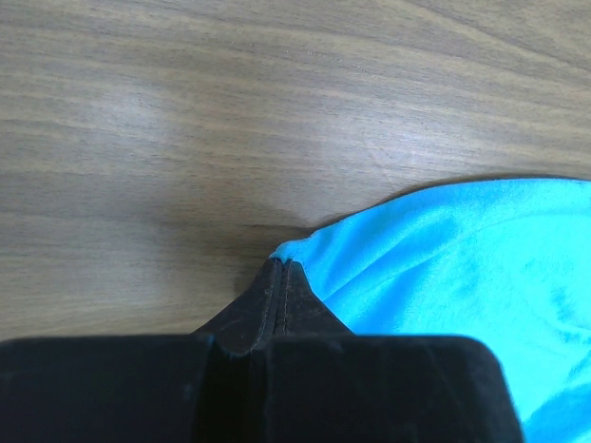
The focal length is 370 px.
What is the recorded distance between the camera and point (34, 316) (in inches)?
5.97

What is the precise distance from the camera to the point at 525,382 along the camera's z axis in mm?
231

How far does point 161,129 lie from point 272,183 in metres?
0.049

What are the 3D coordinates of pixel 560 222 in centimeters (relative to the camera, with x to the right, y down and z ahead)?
(14.2, 0.1, 19.6)

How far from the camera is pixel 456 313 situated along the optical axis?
198mm

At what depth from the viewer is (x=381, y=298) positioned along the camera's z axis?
0.186 meters

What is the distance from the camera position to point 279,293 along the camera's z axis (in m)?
0.106

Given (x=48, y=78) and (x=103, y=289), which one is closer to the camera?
(x=48, y=78)

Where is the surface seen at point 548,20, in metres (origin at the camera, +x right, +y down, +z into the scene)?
(0.115, -0.091, 0.167)

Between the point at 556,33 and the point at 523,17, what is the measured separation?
0.021 m

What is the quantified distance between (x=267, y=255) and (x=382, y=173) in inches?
2.52

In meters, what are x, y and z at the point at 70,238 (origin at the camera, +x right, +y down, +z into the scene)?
(-0.089, 0.007, 0.146)

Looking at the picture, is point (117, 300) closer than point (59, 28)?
No

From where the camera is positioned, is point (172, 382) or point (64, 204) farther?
point (64, 204)

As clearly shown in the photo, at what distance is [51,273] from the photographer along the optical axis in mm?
148

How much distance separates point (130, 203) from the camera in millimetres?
148

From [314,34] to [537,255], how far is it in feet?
0.537

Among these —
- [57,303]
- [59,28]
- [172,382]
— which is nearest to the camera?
[172,382]

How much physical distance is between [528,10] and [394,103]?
0.242ft

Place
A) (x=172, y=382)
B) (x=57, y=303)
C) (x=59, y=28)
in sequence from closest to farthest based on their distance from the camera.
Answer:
(x=172, y=382), (x=59, y=28), (x=57, y=303)

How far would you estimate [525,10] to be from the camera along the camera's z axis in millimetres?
163

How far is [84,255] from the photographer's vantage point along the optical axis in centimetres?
14.9

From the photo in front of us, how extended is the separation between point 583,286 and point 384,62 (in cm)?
18.0
